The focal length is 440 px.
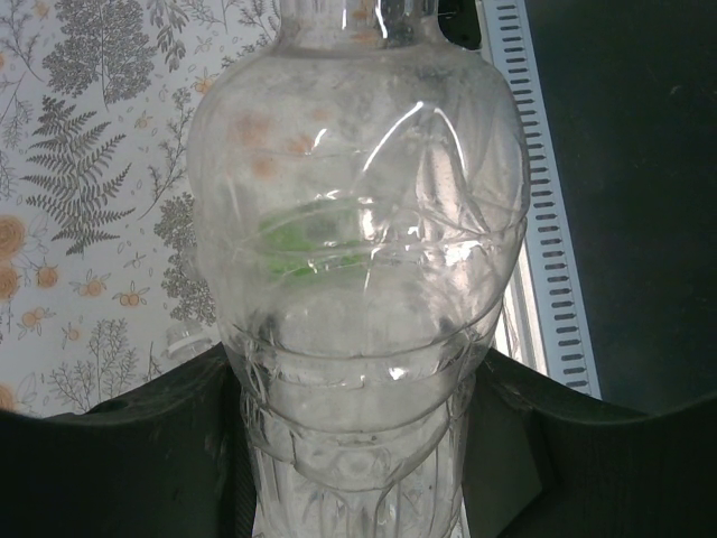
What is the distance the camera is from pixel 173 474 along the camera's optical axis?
0.069m

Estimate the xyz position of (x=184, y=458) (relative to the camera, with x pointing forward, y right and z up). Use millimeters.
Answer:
(73, -29, -32)

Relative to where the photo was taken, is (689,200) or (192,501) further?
(689,200)

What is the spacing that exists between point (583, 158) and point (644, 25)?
134mm

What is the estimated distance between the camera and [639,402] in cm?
36.1

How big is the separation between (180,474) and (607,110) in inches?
18.07

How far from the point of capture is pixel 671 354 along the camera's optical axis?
0.367 metres

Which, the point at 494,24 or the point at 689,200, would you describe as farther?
the point at 494,24

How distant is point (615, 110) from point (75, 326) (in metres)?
0.521

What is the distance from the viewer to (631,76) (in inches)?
15.77

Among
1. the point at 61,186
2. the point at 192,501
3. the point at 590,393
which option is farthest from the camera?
the point at 61,186

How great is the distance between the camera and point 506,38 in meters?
0.415

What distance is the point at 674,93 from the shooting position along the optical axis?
0.374 metres

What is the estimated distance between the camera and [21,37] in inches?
16.52

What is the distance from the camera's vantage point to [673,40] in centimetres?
37.4

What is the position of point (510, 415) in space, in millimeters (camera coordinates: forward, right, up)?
(72, 26, -24)

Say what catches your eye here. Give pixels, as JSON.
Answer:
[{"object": "clear bottle", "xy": [359, 258]}]

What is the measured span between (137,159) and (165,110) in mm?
53
